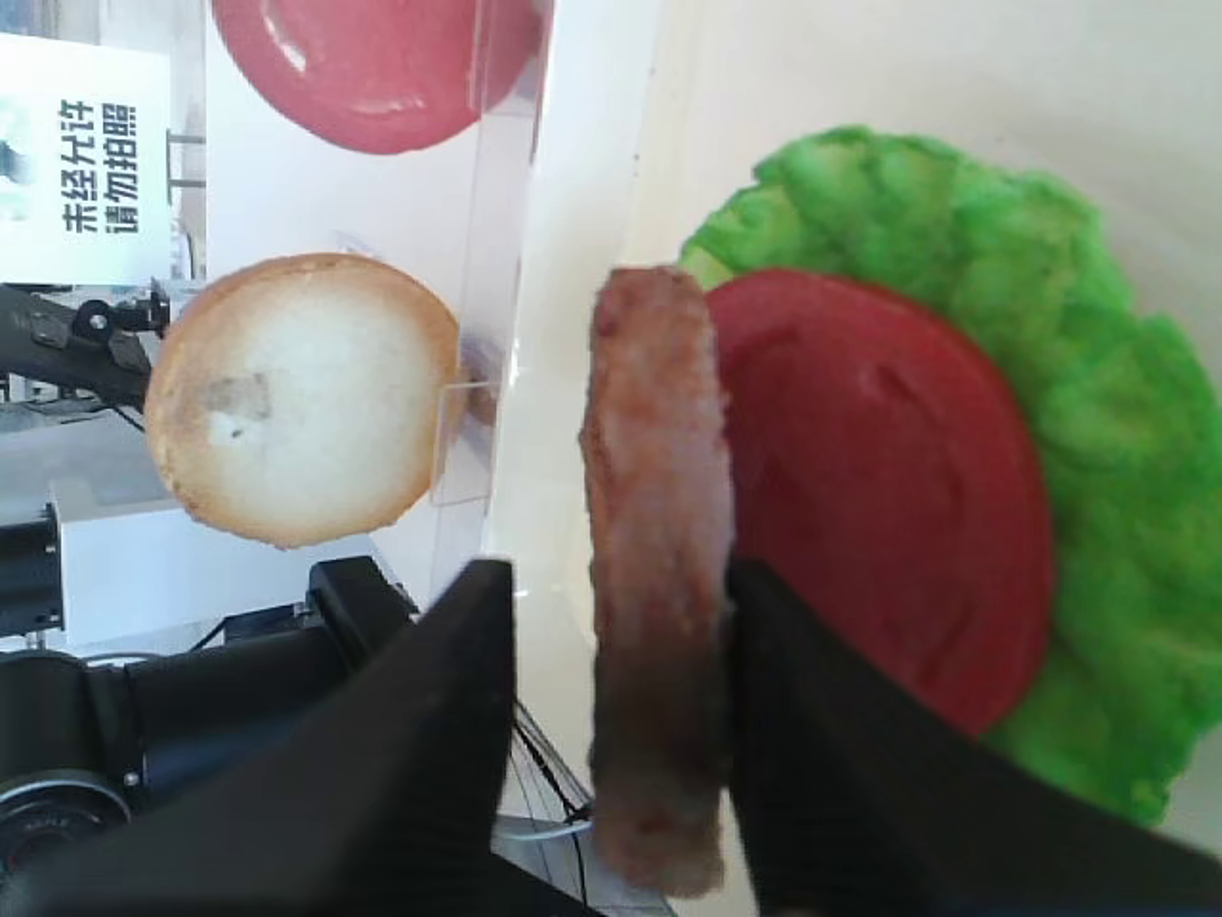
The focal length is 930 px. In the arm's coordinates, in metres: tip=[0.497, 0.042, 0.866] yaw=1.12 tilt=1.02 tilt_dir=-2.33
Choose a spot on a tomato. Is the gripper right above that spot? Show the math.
Tomato: pixel (879, 518)
Spot straight below the gripper: (853, 569)
Error right in the picture ≈ 0.005 m
Error up in the picture ≈ 0.009 m
Picture right, in the arm's axes = (cos(yaw), sin(yaw)) = (cos(1.12), sin(1.12)) = (0.436, 0.900)
Picture up, in the arm's axes = (-sin(yaw), cos(yaw)) = (-0.900, 0.436)
Move = error right × picture right + error up × picture up = 0.005 × (0.436, 0.900) + 0.009 × (-0.900, 0.436) = (-0.006, 0.008) m
New position = tip + move = (0.497, 0.042) + (-0.006, 0.008) = (0.491, 0.050) m
Distance to move = √((-0.006)² + 0.008²) = 0.010 m
Lined up (within 0.02 m)? 0.010 < 0.02, so yes
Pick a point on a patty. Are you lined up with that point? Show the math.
Patty: pixel (659, 575)
Spot straight below the gripper: (853, 569)
Error right in the picture ≈ 0.009 m (measured parallel to the ground, though from here the point appears left of the landing spot)
Error up in the picture ≈ 0.008 m
Picture right, in the arm's axes = (cos(yaw), sin(yaw)) = (cos(1.12), sin(1.12)) = (0.436, 0.900)
Picture up, in the arm's axes = (-sin(yaw), cos(yaw)) = (-0.900, 0.436)
Move = error right × picture right + error up × picture up = 0.009 × (0.436, 0.900) + 0.008 × (-0.900, 0.436) = (-0.003, 0.012) m
New position = tip + move = (0.497, 0.042) + (-0.003, 0.012) = (0.494, 0.054) m
Distance to move = √((-0.003)² + 0.012²) = 0.012 m
Lined up (within 0.02 m)? 0.012 < 0.02, so yes
